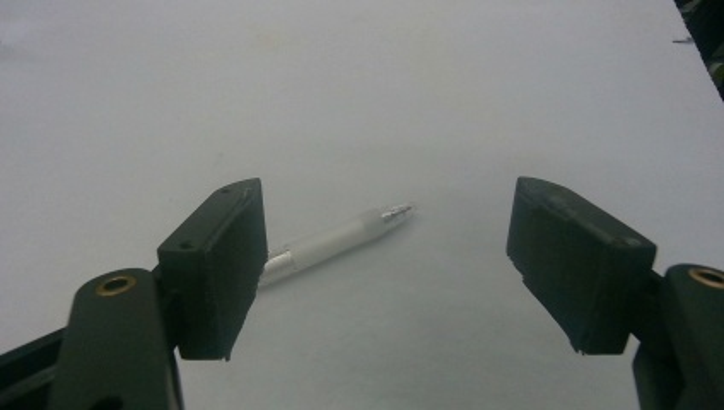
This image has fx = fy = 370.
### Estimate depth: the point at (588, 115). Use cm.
The camera is 18.4 cm from the point at (588, 115).

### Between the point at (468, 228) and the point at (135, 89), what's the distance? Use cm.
Straight line: 20.9 cm.

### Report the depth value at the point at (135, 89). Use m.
That's 0.223 m.

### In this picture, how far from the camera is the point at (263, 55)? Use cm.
Maybe 23.2 cm.

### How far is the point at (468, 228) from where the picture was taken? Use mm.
That's 156 mm.

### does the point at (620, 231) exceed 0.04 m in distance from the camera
Yes

